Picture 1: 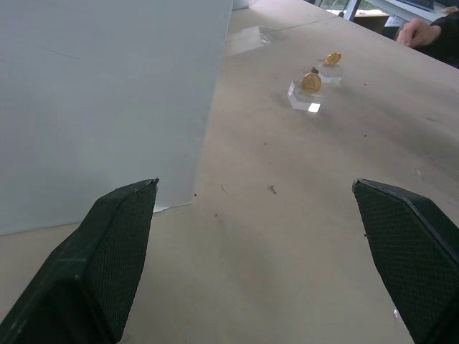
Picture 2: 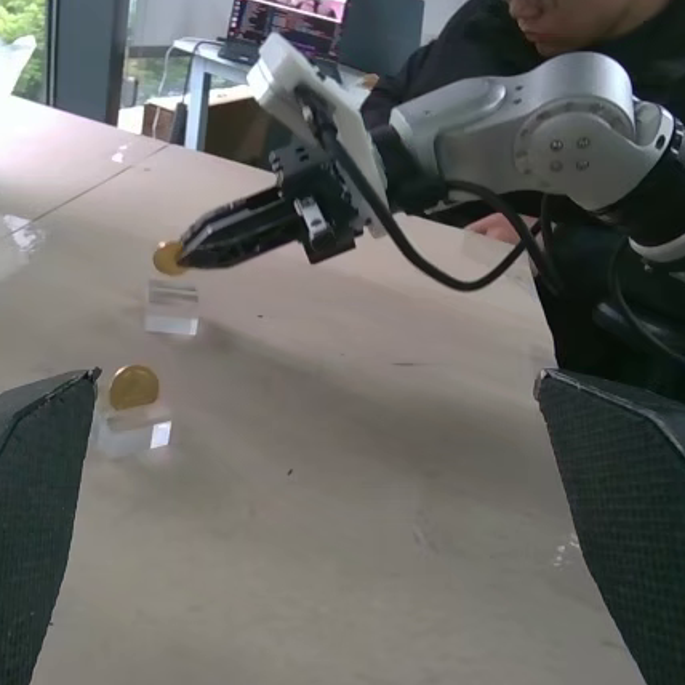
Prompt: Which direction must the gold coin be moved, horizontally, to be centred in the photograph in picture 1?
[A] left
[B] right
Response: A

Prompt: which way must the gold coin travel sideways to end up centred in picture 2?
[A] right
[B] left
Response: A

